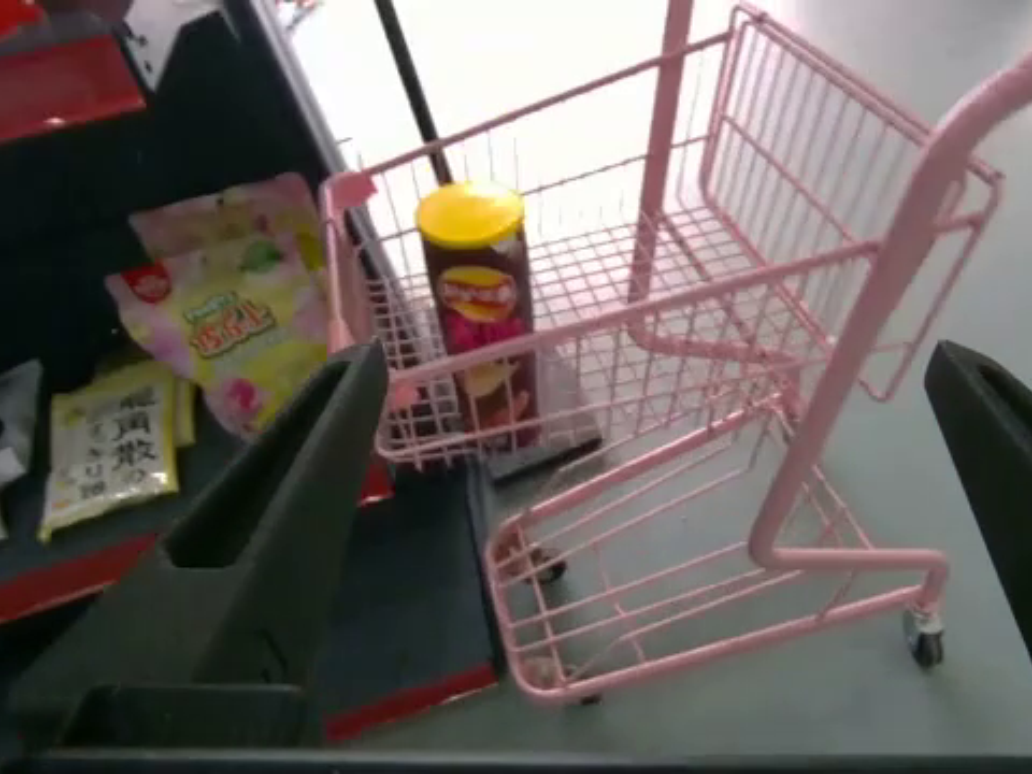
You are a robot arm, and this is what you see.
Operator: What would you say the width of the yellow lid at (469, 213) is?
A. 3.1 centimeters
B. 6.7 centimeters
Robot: B
